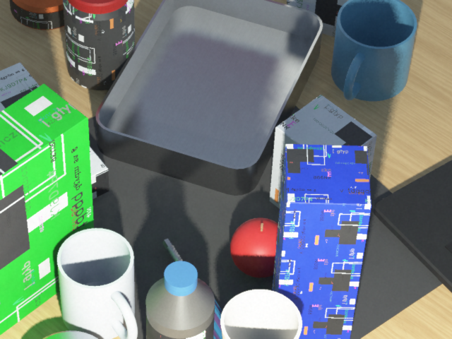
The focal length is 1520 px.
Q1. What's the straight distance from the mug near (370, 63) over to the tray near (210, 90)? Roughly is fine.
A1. The distance separating the mug near (370, 63) and the tray near (210, 90) is roughly 0.2 metres.

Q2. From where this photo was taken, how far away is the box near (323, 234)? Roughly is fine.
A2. The box near (323, 234) is at a depth of 1.4 metres.

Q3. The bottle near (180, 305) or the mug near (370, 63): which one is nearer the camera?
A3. Between the bottle near (180, 305) and the mug near (370, 63), the lens is nearest to the bottle.

